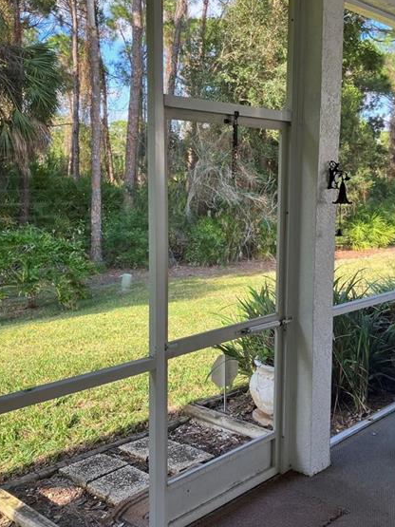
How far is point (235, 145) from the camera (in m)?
2.795
